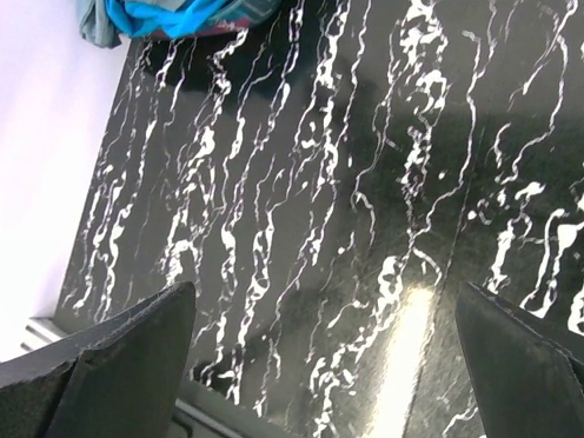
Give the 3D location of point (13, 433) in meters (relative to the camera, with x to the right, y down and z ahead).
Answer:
(-0.040, 0.031, 0.067)

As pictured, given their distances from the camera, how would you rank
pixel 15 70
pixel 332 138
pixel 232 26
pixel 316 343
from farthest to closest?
pixel 15 70 > pixel 232 26 > pixel 332 138 > pixel 316 343

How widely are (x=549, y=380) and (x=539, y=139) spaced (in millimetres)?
359

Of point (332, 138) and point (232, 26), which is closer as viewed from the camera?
point (332, 138)

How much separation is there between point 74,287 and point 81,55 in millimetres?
367

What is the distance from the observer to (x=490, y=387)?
0.11 metres

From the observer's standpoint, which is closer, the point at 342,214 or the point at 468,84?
the point at 468,84

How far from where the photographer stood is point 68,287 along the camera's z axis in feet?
2.43

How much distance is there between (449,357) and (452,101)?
0.24m

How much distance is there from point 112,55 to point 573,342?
0.84 m

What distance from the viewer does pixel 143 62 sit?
0.74m

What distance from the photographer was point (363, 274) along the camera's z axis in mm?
457

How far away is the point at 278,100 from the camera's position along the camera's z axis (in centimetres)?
56.6

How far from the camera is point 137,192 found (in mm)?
686

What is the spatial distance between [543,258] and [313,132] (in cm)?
27.6

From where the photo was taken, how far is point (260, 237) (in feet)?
1.78

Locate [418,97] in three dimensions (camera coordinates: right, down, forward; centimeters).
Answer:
(12.8, -12.3, 46.0)

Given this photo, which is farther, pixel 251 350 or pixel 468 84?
pixel 251 350

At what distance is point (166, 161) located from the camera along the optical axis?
662 millimetres

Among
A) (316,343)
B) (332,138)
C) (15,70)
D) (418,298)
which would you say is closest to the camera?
(418,298)

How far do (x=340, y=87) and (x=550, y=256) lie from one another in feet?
0.93

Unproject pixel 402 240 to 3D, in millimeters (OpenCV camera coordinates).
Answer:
(107, 21, 440)

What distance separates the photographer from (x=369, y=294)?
1.474ft
